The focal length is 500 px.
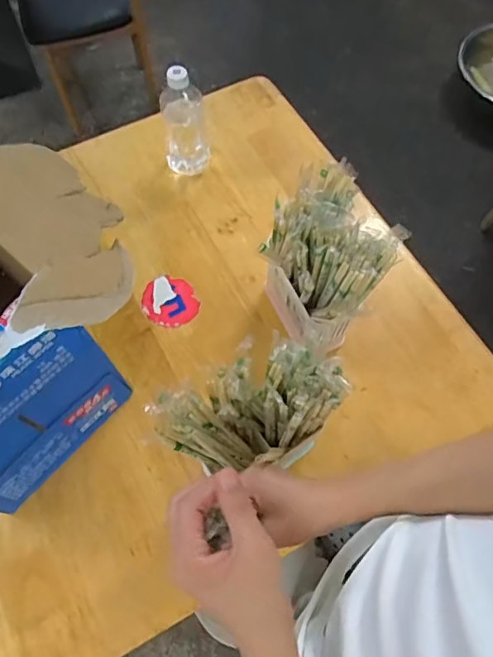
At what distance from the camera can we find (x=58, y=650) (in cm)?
59.6

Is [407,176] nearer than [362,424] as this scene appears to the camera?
No

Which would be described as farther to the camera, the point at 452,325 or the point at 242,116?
the point at 242,116

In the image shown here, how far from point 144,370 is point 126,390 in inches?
1.85

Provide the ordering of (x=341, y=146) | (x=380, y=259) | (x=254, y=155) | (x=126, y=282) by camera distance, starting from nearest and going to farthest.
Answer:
(x=126, y=282) < (x=380, y=259) < (x=254, y=155) < (x=341, y=146)

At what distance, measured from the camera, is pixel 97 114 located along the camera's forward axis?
2034 millimetres

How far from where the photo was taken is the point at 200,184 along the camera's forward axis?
875 millimetres

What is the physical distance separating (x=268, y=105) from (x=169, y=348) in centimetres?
51.9

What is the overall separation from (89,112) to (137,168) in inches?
52.65

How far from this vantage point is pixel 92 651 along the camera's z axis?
596mm

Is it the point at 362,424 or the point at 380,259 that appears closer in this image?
the point at 380,259

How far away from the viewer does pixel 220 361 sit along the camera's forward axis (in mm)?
754

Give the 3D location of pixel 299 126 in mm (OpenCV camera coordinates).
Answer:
(95, -364, 907)

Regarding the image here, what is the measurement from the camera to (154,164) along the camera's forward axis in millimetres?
896

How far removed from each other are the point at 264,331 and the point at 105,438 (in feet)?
0.92

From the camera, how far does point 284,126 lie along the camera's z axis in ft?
3.00

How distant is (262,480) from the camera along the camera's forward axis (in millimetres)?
473

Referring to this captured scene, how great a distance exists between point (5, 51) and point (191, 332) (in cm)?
182.0

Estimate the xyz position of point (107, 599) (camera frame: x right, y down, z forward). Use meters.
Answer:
(-0.169, 0.329, 0.612)

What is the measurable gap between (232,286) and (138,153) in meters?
0.32

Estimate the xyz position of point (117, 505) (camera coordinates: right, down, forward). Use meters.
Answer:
(-0.167, 0.230, 0.655)

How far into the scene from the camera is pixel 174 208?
2.823ft

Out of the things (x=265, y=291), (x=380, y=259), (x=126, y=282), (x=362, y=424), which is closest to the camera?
(x=126, y=282)
